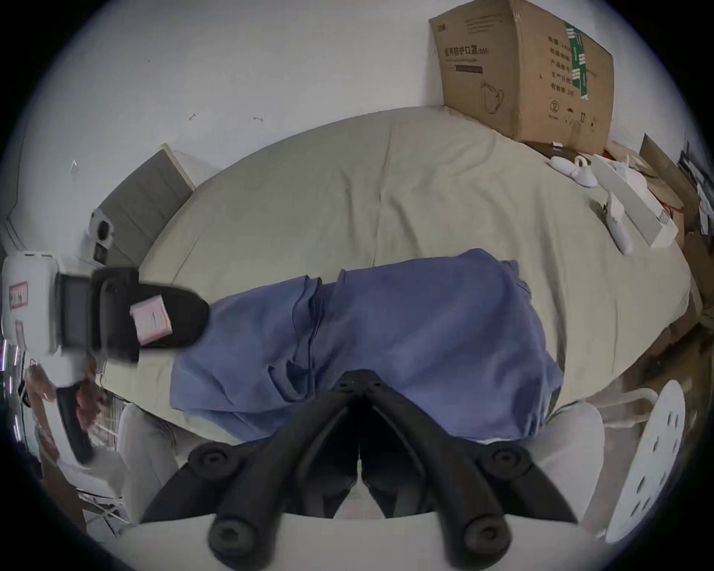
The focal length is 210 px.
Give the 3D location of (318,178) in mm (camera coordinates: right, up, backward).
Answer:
(-85, 238, -427)

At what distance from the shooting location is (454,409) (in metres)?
0.12

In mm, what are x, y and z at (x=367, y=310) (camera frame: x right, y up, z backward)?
(9, -21, -179)

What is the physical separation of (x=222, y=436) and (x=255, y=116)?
3.993 ft

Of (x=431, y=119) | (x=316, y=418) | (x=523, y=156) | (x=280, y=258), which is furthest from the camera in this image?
(x=431, y=119)

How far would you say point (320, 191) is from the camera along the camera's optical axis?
1.275 ft

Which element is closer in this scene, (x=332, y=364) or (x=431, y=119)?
(x=332, y=364)

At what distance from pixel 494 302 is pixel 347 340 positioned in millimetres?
129

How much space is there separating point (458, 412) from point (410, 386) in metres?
0.04

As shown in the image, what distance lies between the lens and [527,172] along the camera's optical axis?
295 mm

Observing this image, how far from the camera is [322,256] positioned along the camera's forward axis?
28.2 cm

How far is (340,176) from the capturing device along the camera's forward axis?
40.8cm

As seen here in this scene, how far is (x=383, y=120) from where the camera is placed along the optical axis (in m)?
0.64

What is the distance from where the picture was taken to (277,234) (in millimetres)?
344

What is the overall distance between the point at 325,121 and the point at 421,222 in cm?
94.3

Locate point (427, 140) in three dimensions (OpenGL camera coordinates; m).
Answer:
(0.182, 0.372, -0.439)

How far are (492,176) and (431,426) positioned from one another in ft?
1.36

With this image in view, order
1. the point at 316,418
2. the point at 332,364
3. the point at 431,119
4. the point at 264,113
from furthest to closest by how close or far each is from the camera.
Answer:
the point at 264,113
the point at 431,119
the point at 332,364
the point at 316,418

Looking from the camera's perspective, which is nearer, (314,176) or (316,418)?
(316,418)

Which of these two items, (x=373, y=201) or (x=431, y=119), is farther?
(x=431, y=119)

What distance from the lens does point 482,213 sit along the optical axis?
0.26m

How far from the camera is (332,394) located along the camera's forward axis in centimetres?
8.2

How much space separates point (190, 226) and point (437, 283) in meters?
0.74
